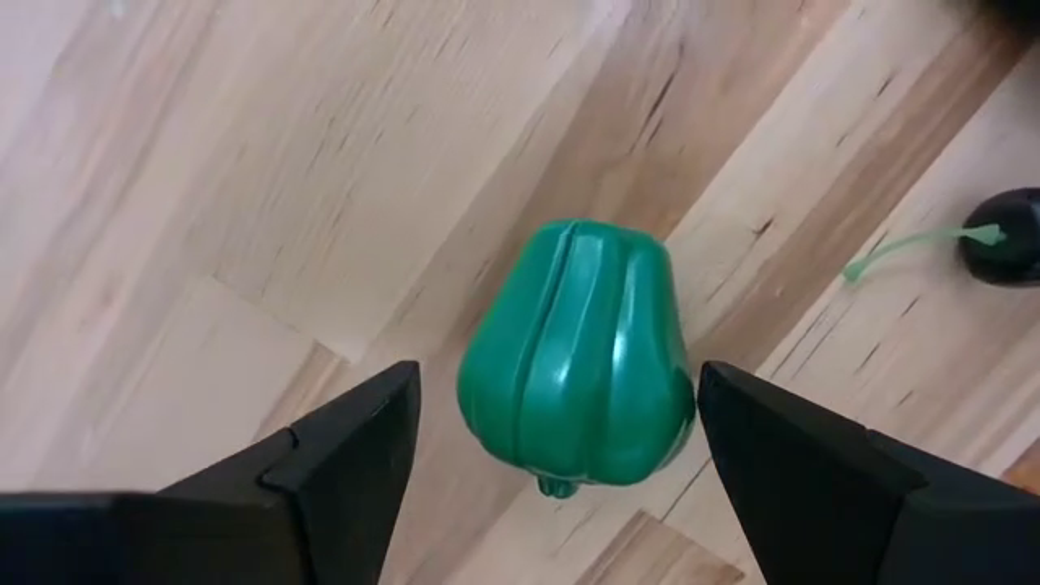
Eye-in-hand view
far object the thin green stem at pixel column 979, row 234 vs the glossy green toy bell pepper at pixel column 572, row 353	the thin green stem
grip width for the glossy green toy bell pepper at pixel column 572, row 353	4 centimetres
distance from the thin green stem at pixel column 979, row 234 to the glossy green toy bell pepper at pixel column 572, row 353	11 centimetres
